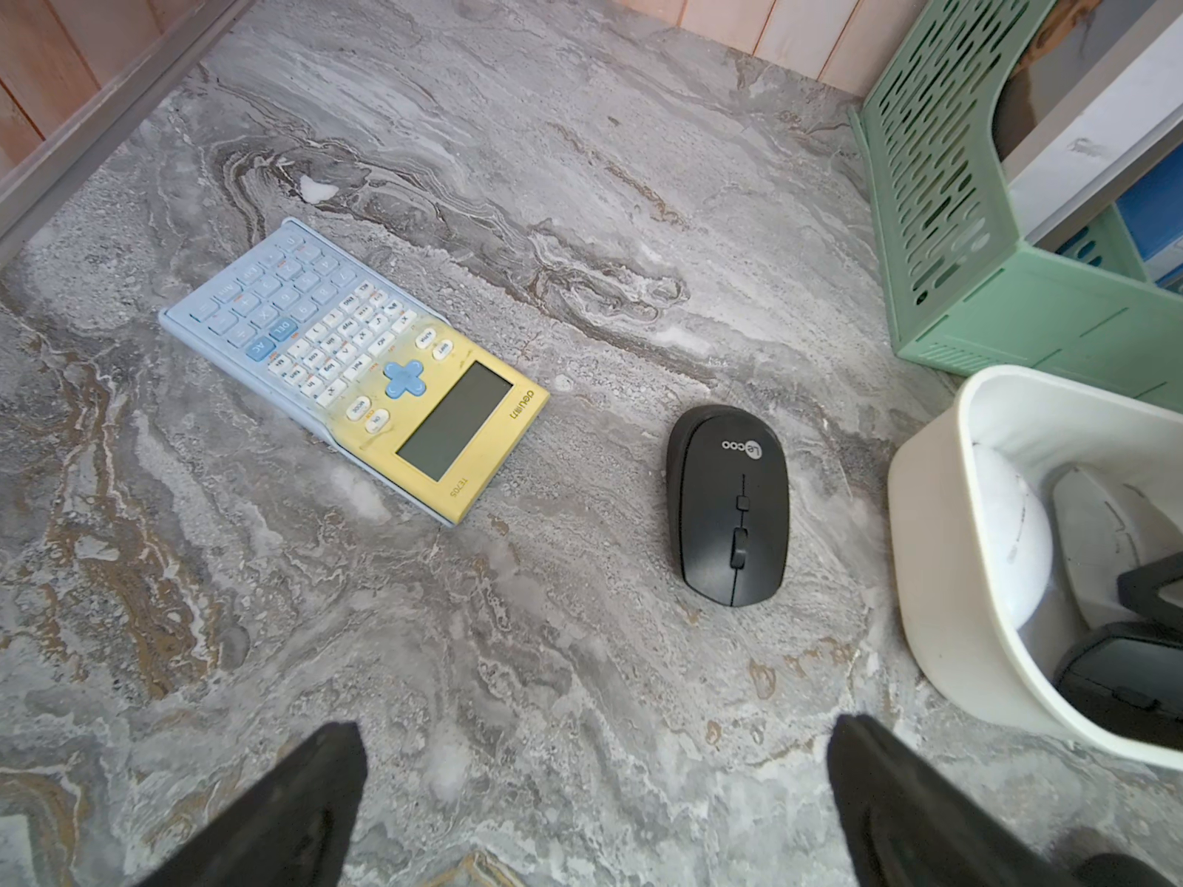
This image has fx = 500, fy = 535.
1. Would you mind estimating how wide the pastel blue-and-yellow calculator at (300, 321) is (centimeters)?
Close to 8.0 cm.
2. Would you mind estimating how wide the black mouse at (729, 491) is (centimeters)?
Close to 5.8 cm.
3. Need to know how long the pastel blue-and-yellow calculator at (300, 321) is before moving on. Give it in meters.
I'd guess 0.159 m.
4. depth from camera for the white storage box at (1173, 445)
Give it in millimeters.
About 262 mm.
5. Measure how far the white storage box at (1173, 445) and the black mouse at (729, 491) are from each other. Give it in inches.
Somewhere around 9.7 in.
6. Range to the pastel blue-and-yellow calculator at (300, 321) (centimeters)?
The camera is 23.3 cm from the pastel blue-and-yellow calculator at (300, 321).
